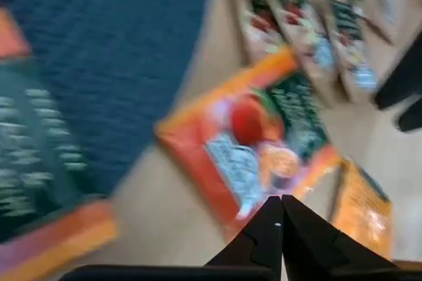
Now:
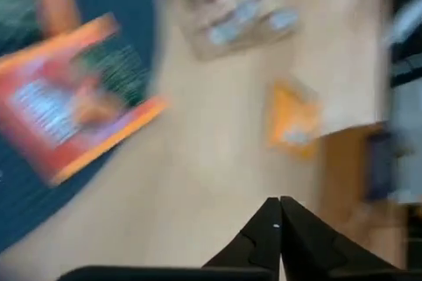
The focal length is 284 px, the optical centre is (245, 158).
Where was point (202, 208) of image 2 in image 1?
out of view
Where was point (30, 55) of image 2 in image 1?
out of view
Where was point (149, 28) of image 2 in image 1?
[174, 34]
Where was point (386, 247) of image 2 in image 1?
out of view
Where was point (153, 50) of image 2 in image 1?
[171, 72]
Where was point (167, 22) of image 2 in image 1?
[209, 34]
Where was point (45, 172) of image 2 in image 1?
out of view
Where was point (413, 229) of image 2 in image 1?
out of view
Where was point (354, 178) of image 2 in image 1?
out of view
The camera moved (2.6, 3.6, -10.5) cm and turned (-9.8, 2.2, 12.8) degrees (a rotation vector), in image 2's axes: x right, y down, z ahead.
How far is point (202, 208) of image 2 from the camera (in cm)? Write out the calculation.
Same point in image 1: out of view, so can't triangulate
Estimated depth ≈ 20.9 cm
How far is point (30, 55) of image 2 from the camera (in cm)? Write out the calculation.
Same point in image 1: out of view, so can't triangulate
Estimated depth ≈ 15.4 cm
